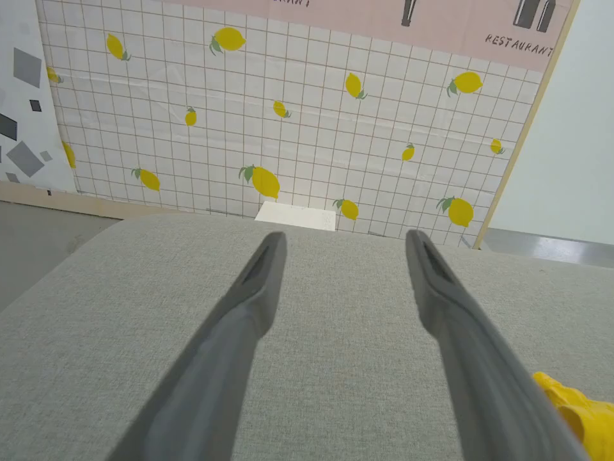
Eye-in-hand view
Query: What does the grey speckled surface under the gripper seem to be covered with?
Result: Fabric or carpet-like material
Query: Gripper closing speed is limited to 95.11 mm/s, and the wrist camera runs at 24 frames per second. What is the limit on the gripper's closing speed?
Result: 95.11 mm/s
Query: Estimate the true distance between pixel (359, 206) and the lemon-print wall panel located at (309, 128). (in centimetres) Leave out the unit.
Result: 27.4
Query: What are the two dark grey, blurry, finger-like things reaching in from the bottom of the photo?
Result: The gripper's fingers
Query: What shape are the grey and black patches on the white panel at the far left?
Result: Four-sided, like tilted squares
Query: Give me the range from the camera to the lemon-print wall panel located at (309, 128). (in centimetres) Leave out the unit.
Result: 83.0
